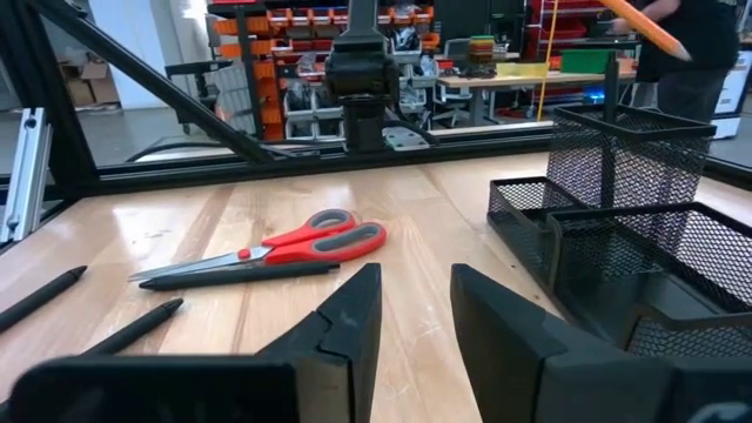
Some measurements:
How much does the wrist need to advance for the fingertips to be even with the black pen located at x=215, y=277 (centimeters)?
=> 14.7 cm.
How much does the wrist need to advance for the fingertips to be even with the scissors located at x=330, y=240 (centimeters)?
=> 18.9 cm.
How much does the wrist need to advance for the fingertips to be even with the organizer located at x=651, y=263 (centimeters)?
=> 13.8 cm.
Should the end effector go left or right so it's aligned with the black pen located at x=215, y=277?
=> Left.
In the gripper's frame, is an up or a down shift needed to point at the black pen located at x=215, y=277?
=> Down.
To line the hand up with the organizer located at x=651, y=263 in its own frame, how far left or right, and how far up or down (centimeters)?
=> Right: 18.0 cm, down: 7.0 cm.
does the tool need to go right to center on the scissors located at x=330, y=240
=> No.
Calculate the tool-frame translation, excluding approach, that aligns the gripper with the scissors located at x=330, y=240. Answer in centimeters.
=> Left: 5.0 cm, down: 7.5 cm.
